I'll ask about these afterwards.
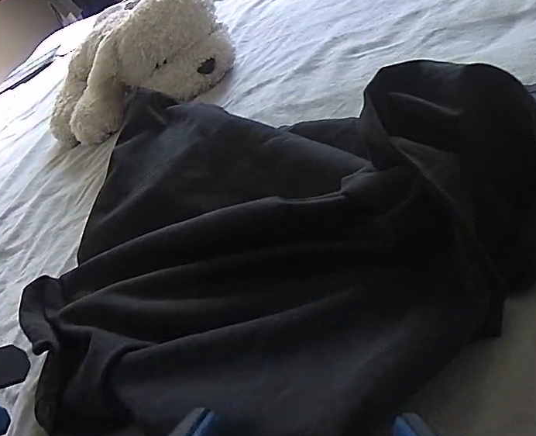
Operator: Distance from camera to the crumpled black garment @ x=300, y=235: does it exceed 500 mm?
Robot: No
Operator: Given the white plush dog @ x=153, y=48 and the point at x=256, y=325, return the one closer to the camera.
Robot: That's the point at x=256, y=325.
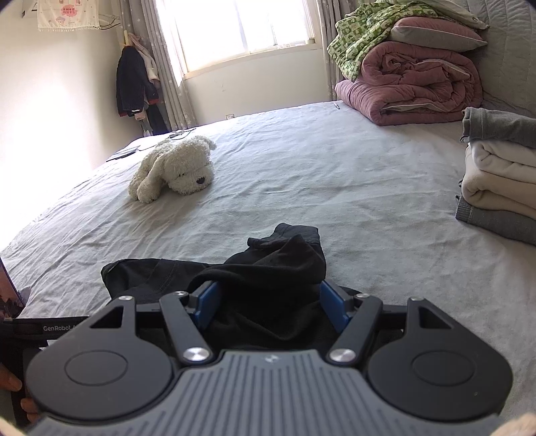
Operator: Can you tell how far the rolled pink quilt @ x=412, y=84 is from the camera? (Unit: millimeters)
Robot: Maybe 666 mm.
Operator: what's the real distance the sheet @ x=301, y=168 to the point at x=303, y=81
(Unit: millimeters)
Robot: I'd say 2039 mm.
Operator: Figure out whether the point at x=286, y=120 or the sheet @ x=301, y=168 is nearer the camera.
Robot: The sheet @ x=301, y=168 is nearer.
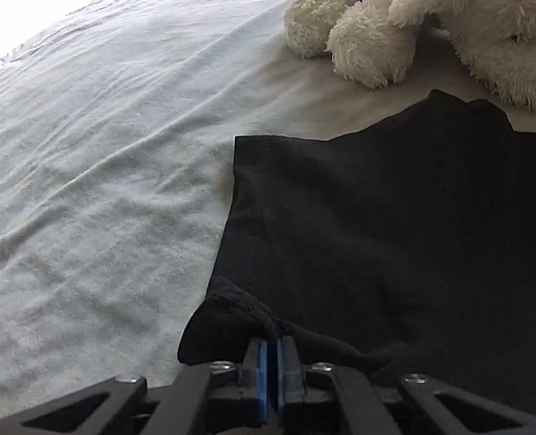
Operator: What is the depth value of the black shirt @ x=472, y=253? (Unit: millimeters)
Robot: Approximately 170 mm.
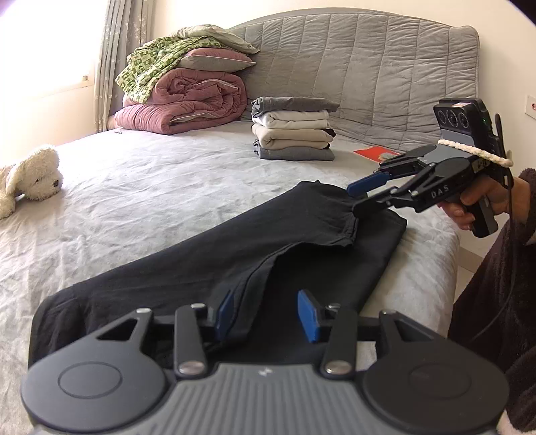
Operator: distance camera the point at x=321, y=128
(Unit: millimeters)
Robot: It's about 610 mm away.
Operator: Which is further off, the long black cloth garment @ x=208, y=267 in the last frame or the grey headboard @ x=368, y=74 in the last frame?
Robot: Farther: the grey headboard
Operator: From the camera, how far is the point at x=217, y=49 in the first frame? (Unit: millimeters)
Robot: Maybe 591 mm.
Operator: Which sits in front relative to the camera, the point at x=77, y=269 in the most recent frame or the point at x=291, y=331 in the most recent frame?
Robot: The point at x=291, y=331 in the most recent frame.
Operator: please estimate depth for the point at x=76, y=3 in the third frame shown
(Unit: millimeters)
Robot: 1469 mm from the camera.
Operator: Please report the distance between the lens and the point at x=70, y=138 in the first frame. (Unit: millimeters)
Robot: Its depth is about 679 mm.
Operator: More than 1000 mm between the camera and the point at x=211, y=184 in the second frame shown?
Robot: No
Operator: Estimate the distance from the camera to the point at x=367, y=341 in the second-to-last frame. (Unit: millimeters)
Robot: The point at x=367, y=341 in the second-to-last frame sits about 156 mm away.
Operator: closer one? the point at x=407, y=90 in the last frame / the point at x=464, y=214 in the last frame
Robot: Looks like the point at x=464, y=214 in the last frame.
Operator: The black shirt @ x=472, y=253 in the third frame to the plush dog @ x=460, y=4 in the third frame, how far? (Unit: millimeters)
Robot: 157 mm
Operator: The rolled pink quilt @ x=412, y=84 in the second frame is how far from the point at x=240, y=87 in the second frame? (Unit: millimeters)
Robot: I'd say 1974 mm.
